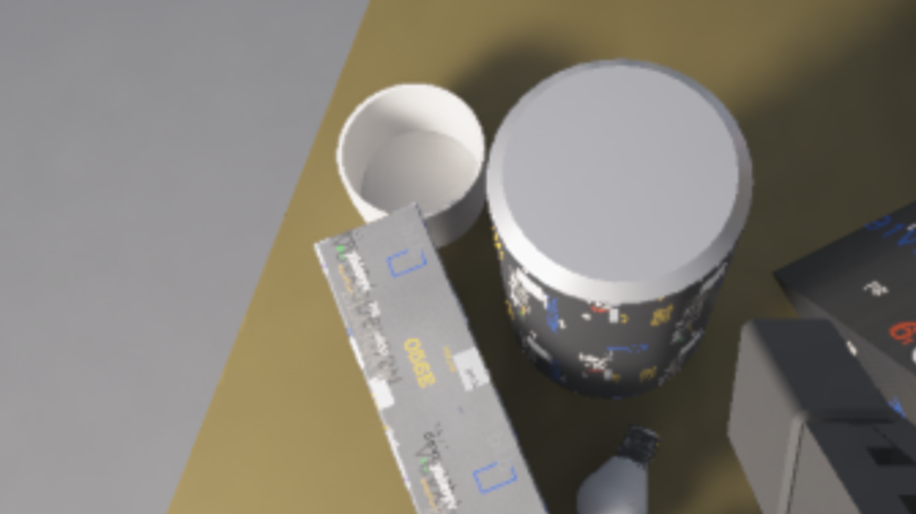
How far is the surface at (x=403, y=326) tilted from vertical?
~90°

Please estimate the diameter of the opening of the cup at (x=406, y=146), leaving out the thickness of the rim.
~1.8 inches

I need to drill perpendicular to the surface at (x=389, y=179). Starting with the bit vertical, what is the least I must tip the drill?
~0°

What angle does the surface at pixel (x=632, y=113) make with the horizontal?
~0°

